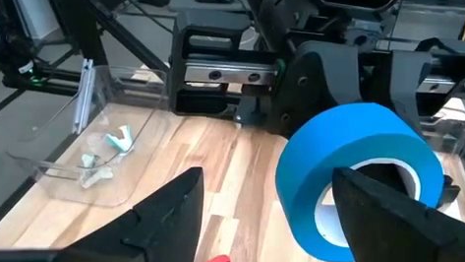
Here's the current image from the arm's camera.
In the plane normal to the approach direction, the tool must move to align with the blue tape at <355, 153> by 3 cm right and 1 cm up.
